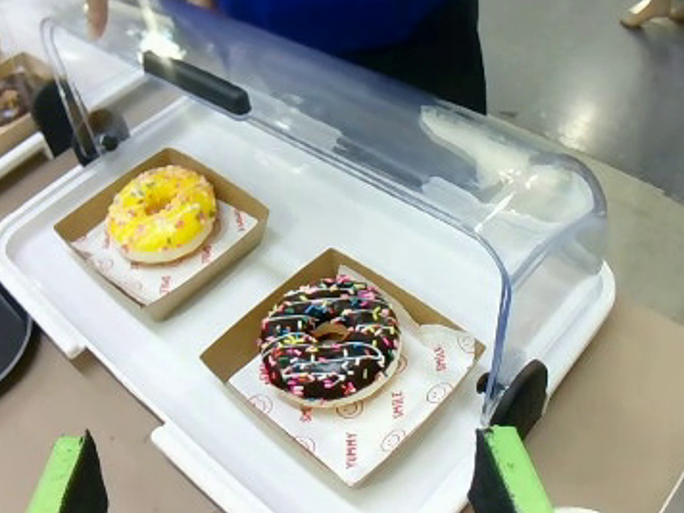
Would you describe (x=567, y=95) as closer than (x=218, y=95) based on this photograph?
No

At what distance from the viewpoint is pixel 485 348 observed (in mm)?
449

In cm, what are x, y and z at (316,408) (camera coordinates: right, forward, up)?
(-1.7, 44.2, -9.8)

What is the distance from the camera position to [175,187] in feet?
1.835

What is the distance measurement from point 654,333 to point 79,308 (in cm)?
44.2

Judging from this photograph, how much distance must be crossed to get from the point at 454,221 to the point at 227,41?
230 millimetres

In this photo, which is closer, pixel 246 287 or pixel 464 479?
pixel 464 479

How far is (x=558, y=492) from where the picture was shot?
1.319 feet

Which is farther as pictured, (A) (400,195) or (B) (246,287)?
(B) (246,287)

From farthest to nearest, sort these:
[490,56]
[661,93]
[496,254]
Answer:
[490,56], [661,93], [496,254]

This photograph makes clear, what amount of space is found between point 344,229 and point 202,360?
0.170 meters

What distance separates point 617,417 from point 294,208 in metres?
0.310

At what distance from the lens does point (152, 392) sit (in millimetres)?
471

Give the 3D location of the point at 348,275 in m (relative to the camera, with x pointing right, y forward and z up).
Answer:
(0.005, 0.498, -0.014)

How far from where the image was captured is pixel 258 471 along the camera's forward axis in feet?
1.398

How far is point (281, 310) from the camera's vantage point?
1.533ft

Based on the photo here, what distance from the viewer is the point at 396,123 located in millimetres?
376

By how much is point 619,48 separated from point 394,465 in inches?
91.79

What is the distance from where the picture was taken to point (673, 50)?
231.1 centimetres

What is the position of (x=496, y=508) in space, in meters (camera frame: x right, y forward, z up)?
(0.027, 0.115, -0.045)

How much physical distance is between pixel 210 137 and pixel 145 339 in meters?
0.240

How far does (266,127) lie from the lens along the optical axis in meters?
0.374

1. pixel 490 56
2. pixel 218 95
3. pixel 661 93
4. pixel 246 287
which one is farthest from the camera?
pixel 490 56
